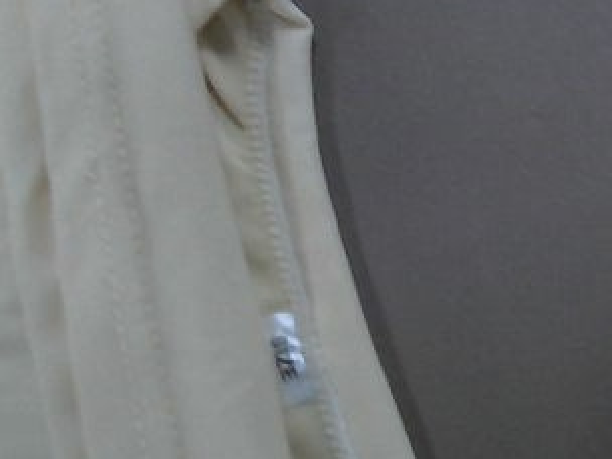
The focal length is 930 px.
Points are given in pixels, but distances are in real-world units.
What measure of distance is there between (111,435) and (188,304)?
31mm

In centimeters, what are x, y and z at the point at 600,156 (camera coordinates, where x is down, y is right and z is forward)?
(-1.6, 6.4, 19.7)

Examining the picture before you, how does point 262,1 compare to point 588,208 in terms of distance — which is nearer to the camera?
point 588,208

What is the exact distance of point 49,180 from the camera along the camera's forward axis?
22.4 centimetres

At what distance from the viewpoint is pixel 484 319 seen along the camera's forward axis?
0.646 feet

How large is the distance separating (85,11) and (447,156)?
0.090 meters

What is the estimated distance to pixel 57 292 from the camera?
218 mm

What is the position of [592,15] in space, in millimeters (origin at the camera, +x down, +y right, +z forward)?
(-49, 64, 203)

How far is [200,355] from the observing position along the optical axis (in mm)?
200

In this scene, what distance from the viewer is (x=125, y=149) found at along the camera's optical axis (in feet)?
0.700

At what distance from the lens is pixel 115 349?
0.204 m

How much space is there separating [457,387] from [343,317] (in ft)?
0.095

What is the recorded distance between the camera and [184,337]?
202 mm

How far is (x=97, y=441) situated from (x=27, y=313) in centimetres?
3.7

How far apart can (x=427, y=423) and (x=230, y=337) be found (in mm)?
46

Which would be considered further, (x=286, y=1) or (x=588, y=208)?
(x=286, y=1)

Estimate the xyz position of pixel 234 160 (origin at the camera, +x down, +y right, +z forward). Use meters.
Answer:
(-0.016, -0.016, 0.219)

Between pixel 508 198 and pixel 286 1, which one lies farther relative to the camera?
pixel 286 1

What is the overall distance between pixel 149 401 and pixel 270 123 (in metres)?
0.067

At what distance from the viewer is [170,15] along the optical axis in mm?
217

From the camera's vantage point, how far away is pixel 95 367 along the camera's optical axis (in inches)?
8.07
